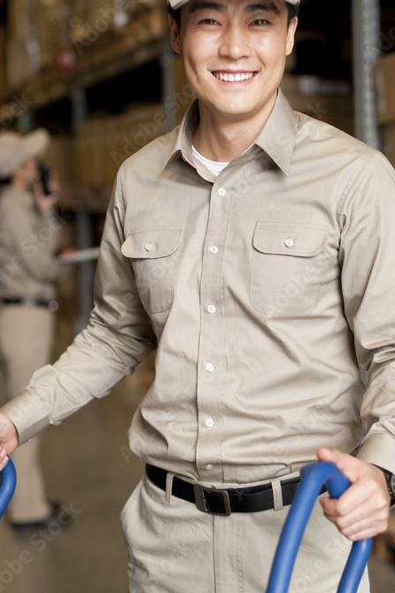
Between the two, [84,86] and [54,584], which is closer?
[54,584]

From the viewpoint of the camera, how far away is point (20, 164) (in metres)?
4.59

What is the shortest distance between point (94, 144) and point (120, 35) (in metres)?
1.15

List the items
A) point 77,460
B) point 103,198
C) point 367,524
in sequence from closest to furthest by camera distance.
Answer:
1. point 367,524
2. point 77,460
3. point 103,198

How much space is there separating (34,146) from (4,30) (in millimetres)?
7775

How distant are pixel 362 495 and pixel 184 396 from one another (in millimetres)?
537

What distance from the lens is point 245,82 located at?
1603mm

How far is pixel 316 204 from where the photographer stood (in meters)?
1.62

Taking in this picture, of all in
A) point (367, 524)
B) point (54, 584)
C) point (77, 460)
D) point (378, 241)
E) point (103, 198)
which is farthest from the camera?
point (103, 198)

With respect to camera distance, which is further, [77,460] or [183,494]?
[77,460]

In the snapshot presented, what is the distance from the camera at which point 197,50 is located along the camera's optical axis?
1620 millimetres

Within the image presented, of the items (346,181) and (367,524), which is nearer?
(367,524)

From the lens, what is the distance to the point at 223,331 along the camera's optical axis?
5.43ft

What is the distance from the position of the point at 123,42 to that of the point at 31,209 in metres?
2.06

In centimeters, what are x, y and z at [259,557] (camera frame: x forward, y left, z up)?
(164, -12, -48)

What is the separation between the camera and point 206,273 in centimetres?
167

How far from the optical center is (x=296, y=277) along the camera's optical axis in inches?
63.1

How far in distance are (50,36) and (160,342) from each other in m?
6.88

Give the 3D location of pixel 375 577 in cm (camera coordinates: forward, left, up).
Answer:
(363, -73, -115)

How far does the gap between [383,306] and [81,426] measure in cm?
491

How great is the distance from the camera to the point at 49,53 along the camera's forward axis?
8.24m

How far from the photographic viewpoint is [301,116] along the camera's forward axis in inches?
68.6

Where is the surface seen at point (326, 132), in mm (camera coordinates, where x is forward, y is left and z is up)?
(1699, -247, 314)
